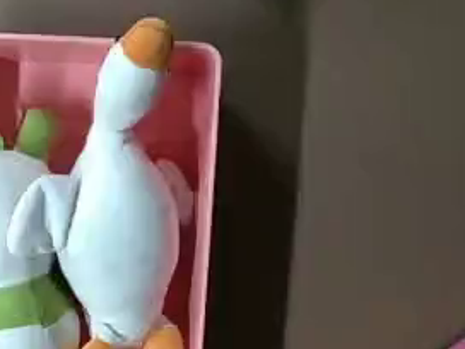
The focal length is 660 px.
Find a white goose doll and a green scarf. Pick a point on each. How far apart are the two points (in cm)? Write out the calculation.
White goose doll: at (110, 216), depth ≈ 50.7 cm
Green scarf: at (35, 301), depth ≈ 52.2 cm
Difference in the image plane ≈ 9.0 cm
Depth difference = 52.2 - 50.7 = 1.5 cm
Distance = sqrt(difference in the image plane^2 + depth difference^2) = sqrt(9.0^2 + 1.5^2) = 9.1 cm
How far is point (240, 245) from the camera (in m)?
0.604
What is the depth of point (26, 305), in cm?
51.8
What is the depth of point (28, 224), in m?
0.500
